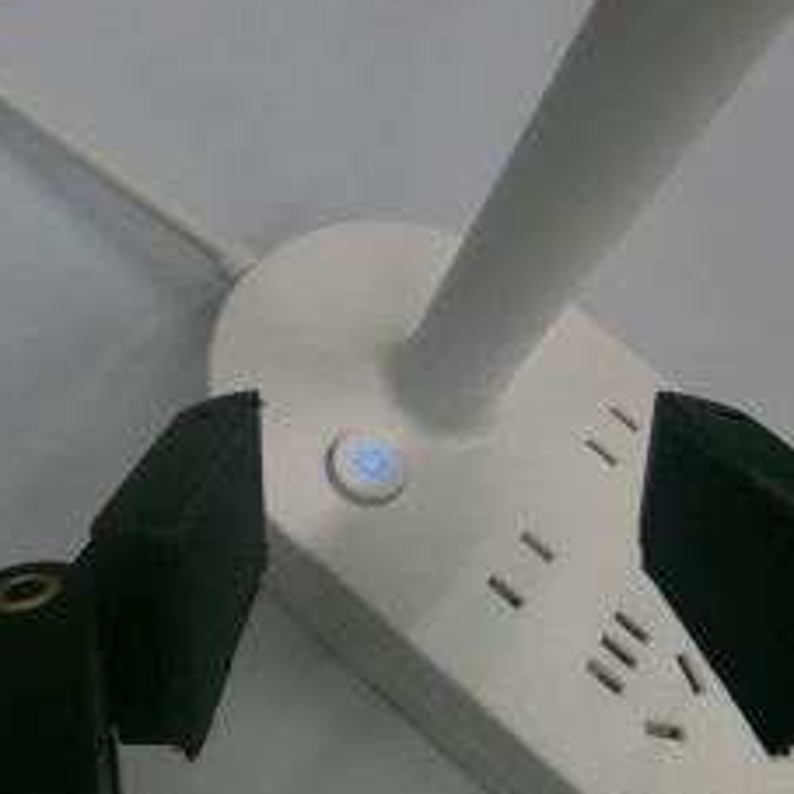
**Question:** Should the photographer's focus distance for the white tube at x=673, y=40 be set nearer or farther compared with that for the small round button at x=365, y=459?
**Answer:** nearer

**Question:** If you subtract the horizontal image position of the small round button at x=365, y=459 from that of the white tube, measured from the left edge, is the result positive?
**Answer:** yes

**Question:** Suppose the picture is drawn on a screen starting at its bottom row. Which shows up first, the small round button at x=365, y=459 or the white tube?
**Answer:** the small round button

**Question:** A rope from the camera is just long enough to reach the white tube. Would it reach the small round button at x=365, y=459 too?
**Answer:** no

**Question:** Which side of the white tube, right or left in the camera view, faces away from the small round button at x=365, y=459?
**Answer:** right

